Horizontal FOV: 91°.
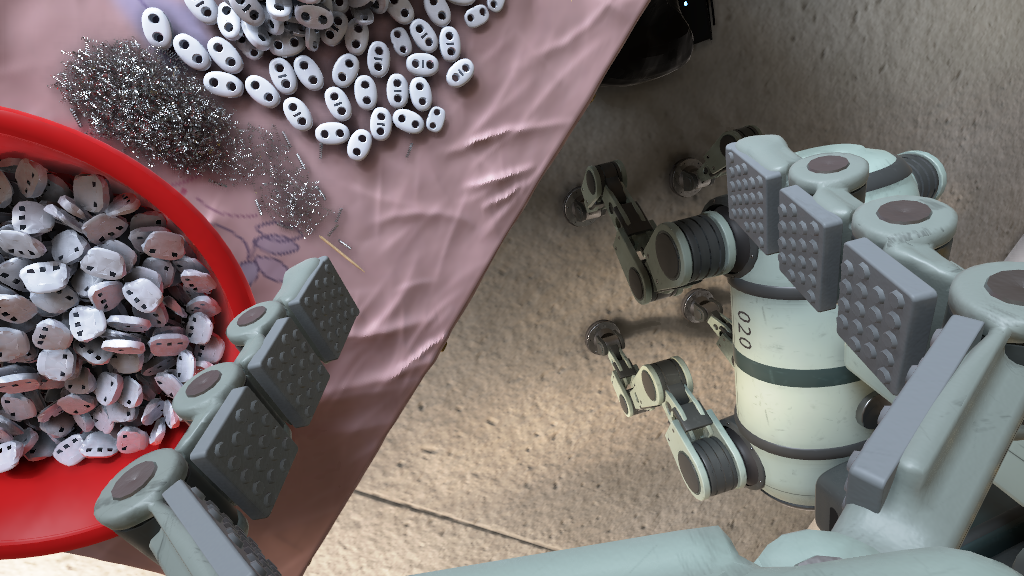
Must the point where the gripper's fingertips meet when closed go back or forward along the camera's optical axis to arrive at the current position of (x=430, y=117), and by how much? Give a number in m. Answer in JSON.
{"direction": "forward", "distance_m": 0.208}

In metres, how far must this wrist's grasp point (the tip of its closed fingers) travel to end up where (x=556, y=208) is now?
1.03

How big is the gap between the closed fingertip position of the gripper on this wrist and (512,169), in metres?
0.25

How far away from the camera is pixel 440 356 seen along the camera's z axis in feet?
3.88

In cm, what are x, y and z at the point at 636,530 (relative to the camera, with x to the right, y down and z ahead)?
(37.9, 73.9, 153.4)

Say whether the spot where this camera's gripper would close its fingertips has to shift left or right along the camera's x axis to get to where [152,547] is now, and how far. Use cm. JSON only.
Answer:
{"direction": "left", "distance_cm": 6.5}

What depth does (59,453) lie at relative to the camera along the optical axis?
32.7 centimetres

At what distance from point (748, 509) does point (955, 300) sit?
188.0 cm

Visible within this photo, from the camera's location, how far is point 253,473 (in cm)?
10.3

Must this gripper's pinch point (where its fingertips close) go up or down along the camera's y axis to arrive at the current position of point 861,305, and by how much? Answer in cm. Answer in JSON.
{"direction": "down", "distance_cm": 1.9}

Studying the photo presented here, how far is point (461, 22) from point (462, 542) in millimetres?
1338

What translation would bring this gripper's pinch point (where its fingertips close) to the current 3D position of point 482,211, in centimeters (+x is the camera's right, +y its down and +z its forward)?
(-2.7, -4.4, 24.3)

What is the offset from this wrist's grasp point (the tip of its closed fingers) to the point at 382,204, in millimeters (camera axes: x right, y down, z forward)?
(-99, -46, 221)

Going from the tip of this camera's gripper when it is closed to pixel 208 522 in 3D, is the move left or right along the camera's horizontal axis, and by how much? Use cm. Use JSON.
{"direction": "left", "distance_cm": 5.1}

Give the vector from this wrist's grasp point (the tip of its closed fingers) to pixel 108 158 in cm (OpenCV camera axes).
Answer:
(-20.2, -4.8, 9.9)

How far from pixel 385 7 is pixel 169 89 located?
0.462 feet

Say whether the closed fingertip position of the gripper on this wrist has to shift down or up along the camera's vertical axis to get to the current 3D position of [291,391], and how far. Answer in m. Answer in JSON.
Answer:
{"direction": "down", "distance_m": 0.040}

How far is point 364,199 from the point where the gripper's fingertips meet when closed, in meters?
0.25

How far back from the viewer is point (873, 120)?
1.34m

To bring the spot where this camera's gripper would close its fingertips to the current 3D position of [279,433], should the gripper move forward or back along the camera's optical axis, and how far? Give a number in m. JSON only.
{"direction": "back", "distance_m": 0.037}
